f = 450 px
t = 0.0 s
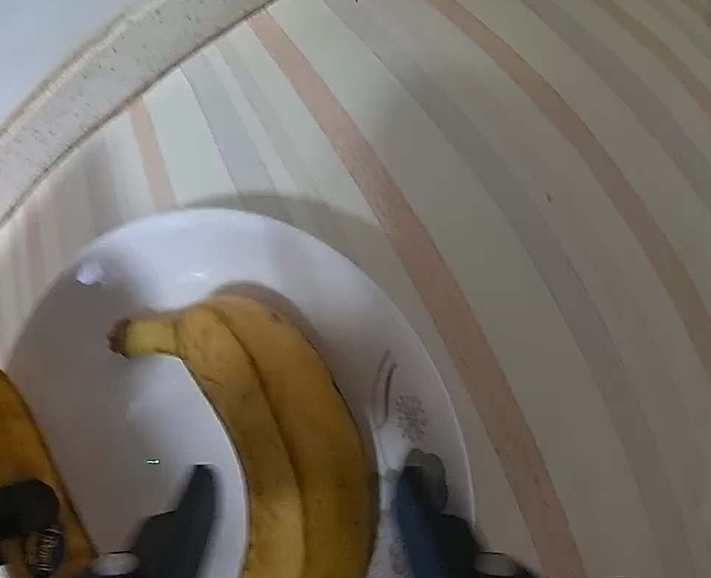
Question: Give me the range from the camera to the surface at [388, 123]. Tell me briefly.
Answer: I'd estimate 6.4 inches.

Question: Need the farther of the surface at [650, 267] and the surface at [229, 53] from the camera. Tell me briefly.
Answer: The surface at [229, 53] is deeper.

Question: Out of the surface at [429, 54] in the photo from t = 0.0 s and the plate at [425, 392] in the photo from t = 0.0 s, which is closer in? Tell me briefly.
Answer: The plate at [425, 392] in the photo from t = 0.0 s is the nearer one.

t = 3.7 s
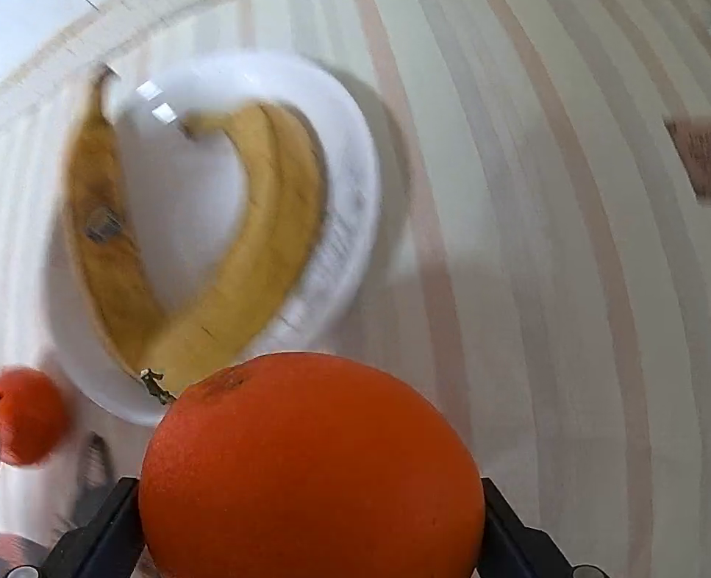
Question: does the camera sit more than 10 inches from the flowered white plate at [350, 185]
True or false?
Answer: False.

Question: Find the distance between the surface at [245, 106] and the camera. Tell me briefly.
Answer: It's 8.6 inches away.

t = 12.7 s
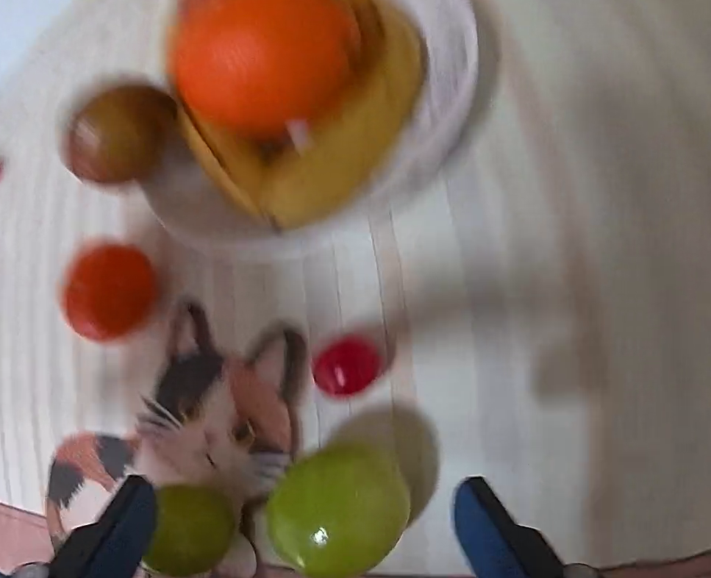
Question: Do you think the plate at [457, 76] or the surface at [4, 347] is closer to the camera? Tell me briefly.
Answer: The plate at [457, 76] is in front.

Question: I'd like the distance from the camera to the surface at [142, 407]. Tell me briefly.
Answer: 10.2 inches, roughly.

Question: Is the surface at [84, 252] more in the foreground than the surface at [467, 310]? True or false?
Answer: False.

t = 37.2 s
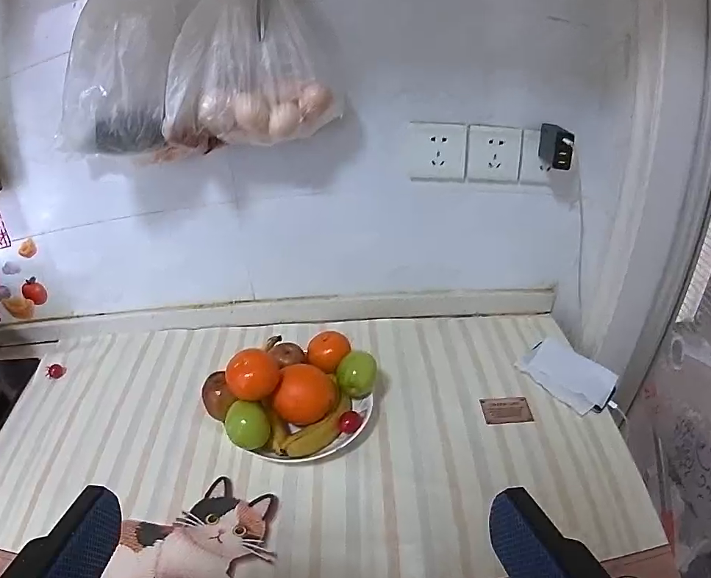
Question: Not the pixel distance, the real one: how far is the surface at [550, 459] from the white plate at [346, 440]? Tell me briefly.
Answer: Best guess: 11.0 inches.

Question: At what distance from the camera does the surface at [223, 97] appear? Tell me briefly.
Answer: 20.4 inches.

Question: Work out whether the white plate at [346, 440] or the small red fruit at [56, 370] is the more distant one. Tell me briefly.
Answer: The small red fruit, it's more distant.

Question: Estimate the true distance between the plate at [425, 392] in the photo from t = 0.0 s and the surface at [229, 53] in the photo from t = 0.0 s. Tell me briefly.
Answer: I'd say 7.3 inches.

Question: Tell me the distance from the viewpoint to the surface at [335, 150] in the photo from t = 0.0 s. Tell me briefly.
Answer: Approximately 6.5 inches.

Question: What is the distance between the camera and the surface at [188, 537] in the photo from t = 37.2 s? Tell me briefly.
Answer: 17.4 inches from the camera.

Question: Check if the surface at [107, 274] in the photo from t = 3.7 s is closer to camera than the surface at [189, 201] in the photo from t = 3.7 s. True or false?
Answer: True.

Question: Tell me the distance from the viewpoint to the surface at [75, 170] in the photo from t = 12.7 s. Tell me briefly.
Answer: Roughly 8.0 inches.

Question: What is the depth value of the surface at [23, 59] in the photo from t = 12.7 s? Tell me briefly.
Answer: 14.5 inches.

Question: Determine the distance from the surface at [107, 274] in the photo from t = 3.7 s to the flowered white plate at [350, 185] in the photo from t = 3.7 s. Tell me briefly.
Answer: Just about 4.9 inches.

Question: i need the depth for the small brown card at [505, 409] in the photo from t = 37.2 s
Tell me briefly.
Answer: It's 24.3 inches away.

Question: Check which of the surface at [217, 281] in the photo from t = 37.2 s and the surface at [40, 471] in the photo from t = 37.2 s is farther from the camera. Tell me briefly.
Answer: My answer is the surface at [217, 281] in the photo from t = 37.2 s.

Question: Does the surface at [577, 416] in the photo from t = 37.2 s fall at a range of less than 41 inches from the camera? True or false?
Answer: True.

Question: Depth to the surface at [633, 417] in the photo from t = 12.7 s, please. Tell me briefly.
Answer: It's roughly 6.3 inches from the lens.

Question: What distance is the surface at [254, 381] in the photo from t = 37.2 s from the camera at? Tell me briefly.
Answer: About 20.3 inches.

